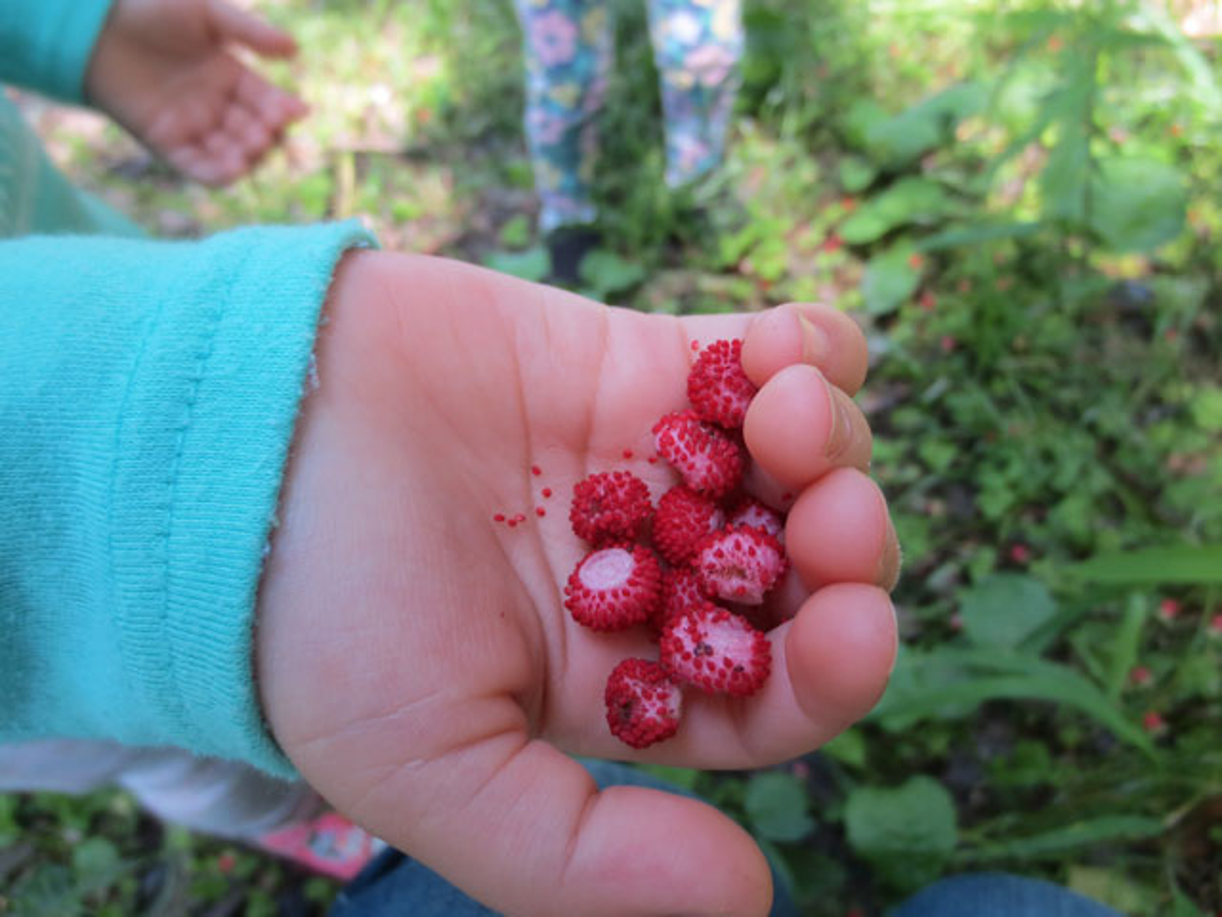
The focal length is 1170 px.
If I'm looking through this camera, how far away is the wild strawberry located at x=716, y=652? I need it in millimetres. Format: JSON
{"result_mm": 124}

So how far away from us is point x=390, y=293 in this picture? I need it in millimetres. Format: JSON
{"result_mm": 137}

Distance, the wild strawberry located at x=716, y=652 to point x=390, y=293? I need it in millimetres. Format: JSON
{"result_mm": 56}

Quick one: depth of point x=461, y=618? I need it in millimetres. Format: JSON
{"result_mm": 119}

